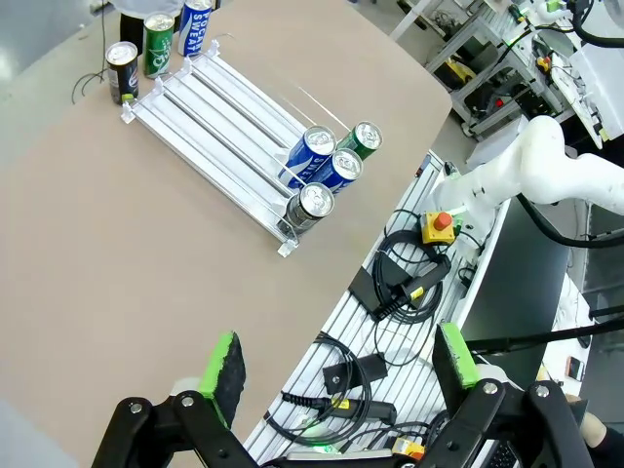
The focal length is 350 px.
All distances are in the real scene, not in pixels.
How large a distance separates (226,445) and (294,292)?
1.650 ft

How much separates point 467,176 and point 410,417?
0.637 metres

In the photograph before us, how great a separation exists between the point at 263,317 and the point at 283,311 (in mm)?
35

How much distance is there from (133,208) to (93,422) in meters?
0.343

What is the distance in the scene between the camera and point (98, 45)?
1.435m

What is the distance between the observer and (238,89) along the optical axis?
24.90 inches

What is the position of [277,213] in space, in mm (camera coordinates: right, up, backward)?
(-58, 43, -600)

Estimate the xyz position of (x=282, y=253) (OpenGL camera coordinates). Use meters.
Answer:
(-0.049, -0.025, -0.589)

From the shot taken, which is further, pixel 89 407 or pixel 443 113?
pixel 443 113

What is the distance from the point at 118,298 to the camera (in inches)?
18.54

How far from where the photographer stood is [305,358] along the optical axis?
71.4 cm

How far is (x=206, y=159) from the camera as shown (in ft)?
1.877

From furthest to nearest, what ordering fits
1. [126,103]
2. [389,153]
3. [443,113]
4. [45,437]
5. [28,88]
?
[28,88]
[443,113]
[389,153]
[126,103]
[45,437]

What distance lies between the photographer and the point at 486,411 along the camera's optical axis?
82mm

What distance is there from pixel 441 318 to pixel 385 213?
370 millimetres

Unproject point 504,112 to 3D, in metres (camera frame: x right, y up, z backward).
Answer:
(1.319, 0.858, -2.056)

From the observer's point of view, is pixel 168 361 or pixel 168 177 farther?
pixel 168 177

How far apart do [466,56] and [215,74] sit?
91.91 inches

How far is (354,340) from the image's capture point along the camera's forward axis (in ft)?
2.520

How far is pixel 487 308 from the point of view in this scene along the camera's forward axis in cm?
86.3

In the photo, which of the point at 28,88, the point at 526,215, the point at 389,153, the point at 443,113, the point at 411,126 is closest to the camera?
the point at 389,153

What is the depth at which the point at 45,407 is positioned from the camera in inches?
14.92

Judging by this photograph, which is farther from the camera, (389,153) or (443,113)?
(443,113)
